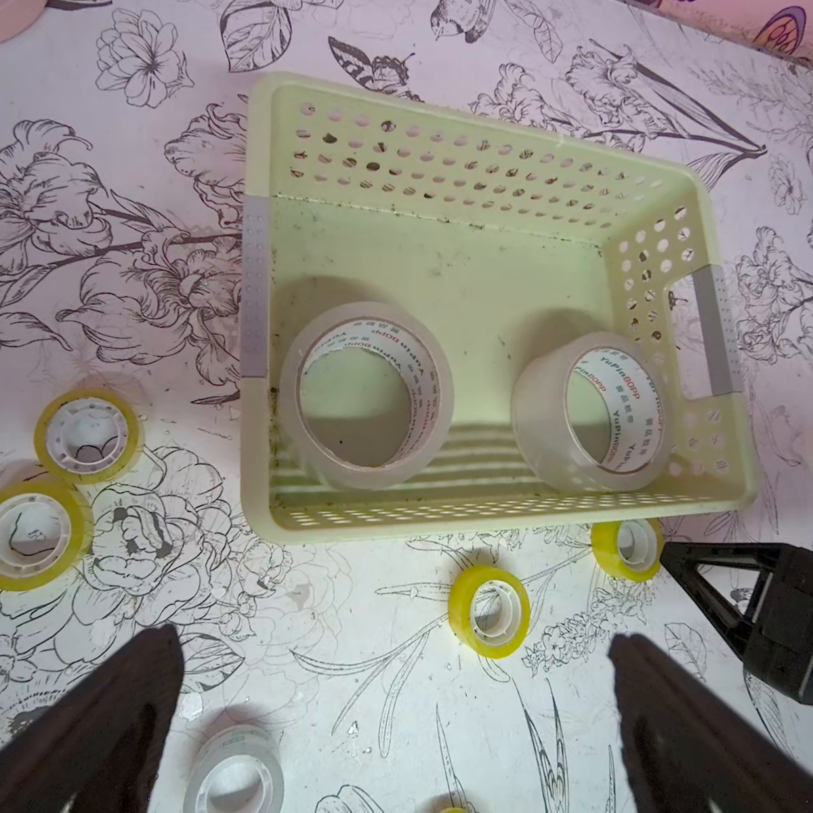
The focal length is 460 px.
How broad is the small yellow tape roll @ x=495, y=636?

52 mm

